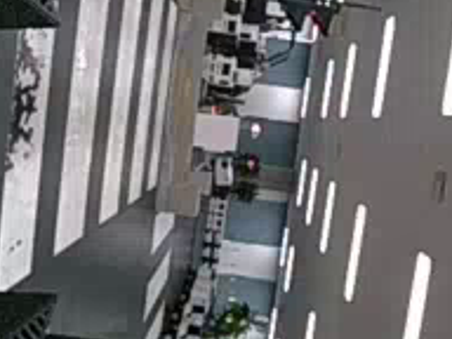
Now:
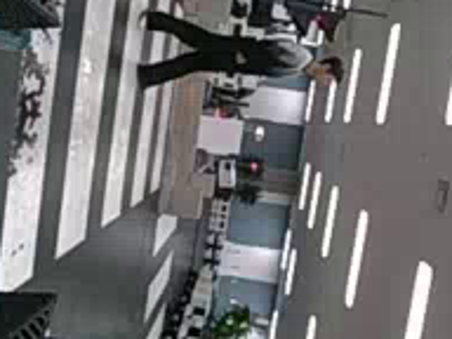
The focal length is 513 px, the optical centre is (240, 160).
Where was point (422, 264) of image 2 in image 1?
[421, 256]
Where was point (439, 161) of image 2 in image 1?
[436, 152]
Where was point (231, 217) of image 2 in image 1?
[229, 216]
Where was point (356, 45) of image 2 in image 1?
[351, 40]
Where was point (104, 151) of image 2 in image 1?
[101, 148]
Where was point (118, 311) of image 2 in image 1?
[118, 311]
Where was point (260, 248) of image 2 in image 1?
[258, 245]
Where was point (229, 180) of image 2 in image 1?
[226, 178]
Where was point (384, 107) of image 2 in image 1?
[380, 100]
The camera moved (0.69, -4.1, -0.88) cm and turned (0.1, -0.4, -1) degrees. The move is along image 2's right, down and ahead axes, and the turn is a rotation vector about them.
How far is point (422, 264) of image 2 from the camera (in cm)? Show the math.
Same point in image 1: (421, 256)
Lens distortion: small
Corrected for the turn = (421, 256) rotated by (-0.1, 0.4, 1) degrees = (423, 260)
Parallax in y = 260 − 264 = -4 px, too small to triangulate
Depth by eye ≈ 429.1 cm
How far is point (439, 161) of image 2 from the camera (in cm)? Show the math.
Same point in image 1: (436, 152)
Lens distortion: small
Corrected for the turn = (436, 152) rotated by (-0.1, 0.4, 1) degrees = (440, 156)
Parallax in y = 156 − 161 = -5 px, too small to triangulate
Depth by eye ≈ 435.1 cm
